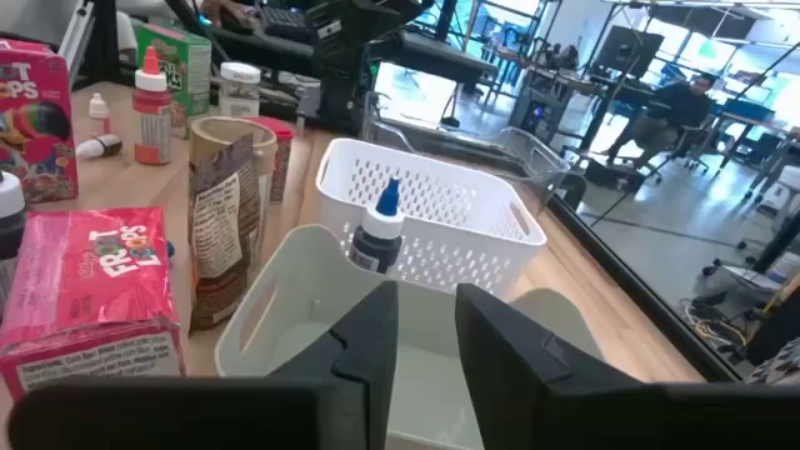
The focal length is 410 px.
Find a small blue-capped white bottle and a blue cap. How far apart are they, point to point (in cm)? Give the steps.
Small blue-capped white bottle: at (376, 244), depth ≈ 28.2 cm
Blue cap: at (390, 195), depth ≈ 27.4 cm
Offset in the image plane ≈ 3.4 cm
Depth offset = 28.2 - 27.4 = 0.8 cm
Total distance = √(offset in the image plane² + depth offset²) = √(3.4² + 0.8²) = 3.5 cm
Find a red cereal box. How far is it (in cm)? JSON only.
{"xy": [38, 148], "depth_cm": 32.0}
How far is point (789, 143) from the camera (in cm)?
366.5
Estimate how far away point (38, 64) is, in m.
0.297
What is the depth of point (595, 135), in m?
4.291
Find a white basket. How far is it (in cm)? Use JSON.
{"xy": [473, 236], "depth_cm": 31.2}
